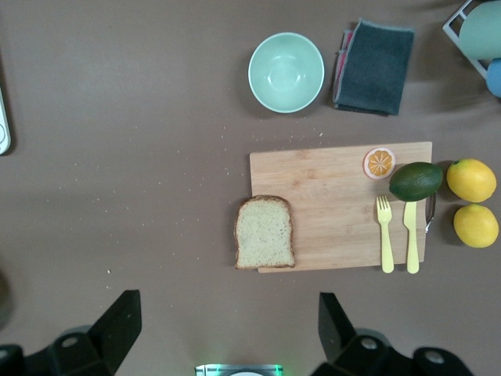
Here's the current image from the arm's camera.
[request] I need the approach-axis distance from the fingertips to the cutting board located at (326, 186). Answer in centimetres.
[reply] 39.8
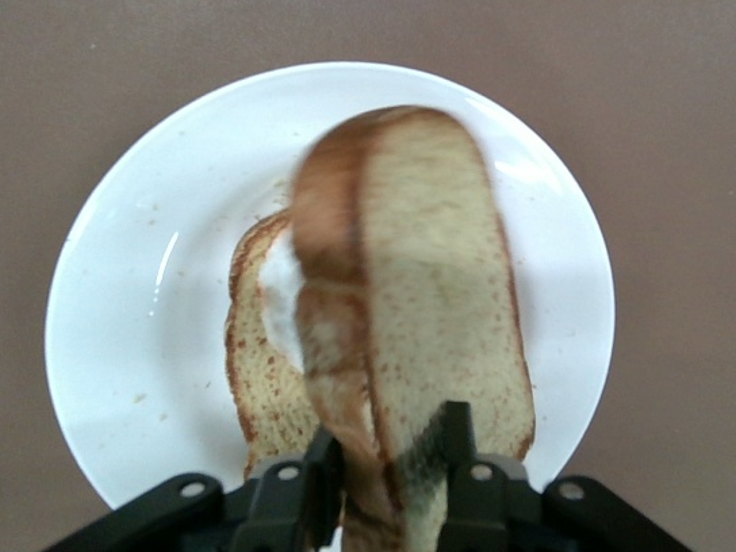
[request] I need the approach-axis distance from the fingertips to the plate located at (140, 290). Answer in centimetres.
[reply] 3.8
